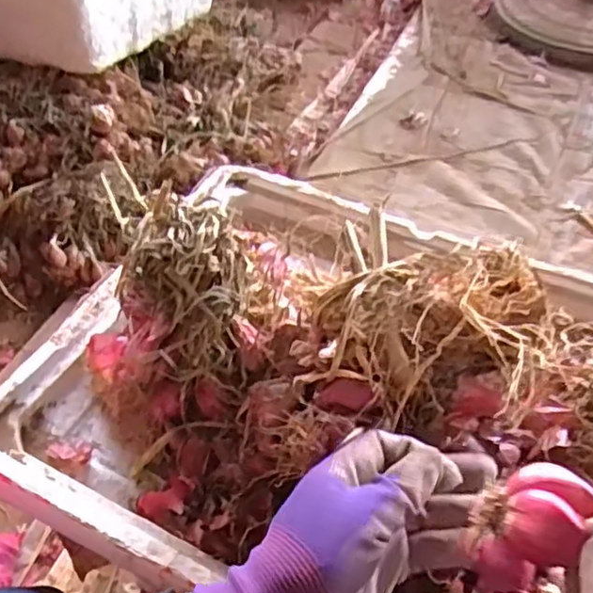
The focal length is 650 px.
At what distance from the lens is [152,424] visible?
46.7 cm

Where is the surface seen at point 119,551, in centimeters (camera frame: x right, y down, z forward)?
(-11.6, 16.6, 38.9)

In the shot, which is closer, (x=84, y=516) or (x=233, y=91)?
(x=84, y=516)

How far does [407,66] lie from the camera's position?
1638 mm

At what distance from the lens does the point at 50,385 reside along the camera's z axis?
49.3cm

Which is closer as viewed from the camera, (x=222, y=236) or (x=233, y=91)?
(x=222, y=236)

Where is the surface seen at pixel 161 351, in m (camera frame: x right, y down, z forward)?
(-0.097, 0.041, 0.450)

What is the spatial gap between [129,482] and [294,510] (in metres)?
0.202

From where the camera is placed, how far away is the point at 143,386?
1.496ft

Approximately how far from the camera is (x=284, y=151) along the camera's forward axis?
56.83 inches

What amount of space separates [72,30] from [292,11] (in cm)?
81.0

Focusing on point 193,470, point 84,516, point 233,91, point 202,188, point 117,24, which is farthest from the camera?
point 233,91

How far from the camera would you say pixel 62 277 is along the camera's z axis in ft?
3.615

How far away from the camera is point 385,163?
4.484 feet

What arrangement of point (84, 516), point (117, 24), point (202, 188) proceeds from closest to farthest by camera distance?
point (84, 516), point (202, 188), point (117, 24)

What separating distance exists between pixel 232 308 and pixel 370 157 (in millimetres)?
966

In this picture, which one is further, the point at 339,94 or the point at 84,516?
the point at 339,94

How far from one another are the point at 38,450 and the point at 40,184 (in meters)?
0.809

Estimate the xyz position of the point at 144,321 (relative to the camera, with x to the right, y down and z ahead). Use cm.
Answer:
(-11.5, 2.1, 47.7)

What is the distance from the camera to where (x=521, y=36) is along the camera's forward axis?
1712 mm

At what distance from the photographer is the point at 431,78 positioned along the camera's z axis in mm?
1591

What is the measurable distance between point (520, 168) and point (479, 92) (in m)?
0.273

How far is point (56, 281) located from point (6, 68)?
474 mm
